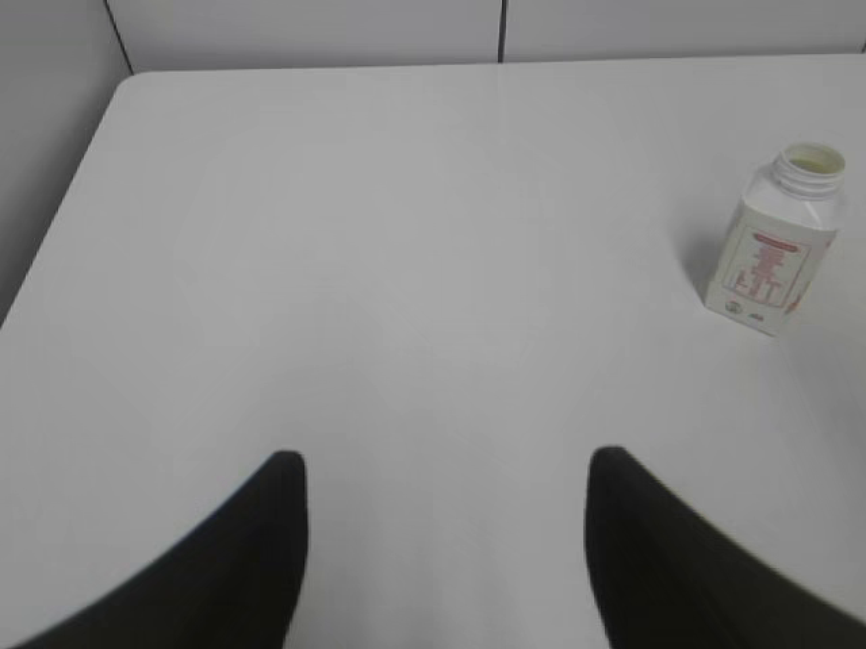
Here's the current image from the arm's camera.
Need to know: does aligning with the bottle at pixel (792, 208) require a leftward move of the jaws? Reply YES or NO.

NO.

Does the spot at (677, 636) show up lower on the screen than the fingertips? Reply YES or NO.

YES.

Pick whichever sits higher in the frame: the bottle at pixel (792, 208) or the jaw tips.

The bottle at pixel (792, 208).

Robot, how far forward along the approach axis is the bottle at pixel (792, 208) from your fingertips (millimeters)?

274 mm.

